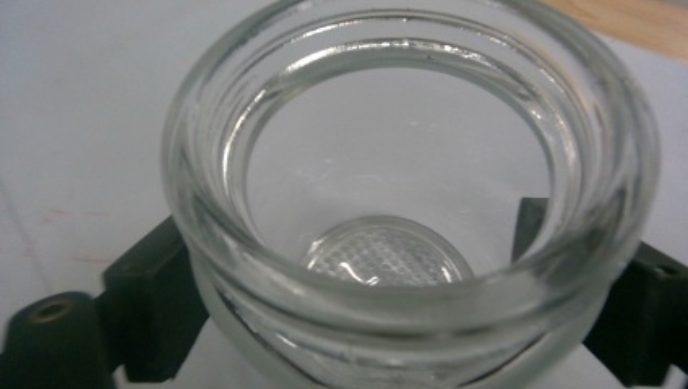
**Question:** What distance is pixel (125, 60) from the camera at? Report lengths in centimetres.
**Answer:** Looks like 22.8 centimetres.

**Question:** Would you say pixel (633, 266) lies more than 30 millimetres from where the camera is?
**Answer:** Yes

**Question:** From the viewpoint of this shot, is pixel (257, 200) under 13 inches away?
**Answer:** Yes

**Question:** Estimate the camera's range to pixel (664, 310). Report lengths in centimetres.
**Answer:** Approximately 6.2 centimetres.

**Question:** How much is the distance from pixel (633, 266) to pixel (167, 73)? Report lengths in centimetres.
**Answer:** My estimate is 24.0 centimetres.

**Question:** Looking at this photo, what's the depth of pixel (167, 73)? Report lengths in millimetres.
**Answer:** 218 millimetres or so.

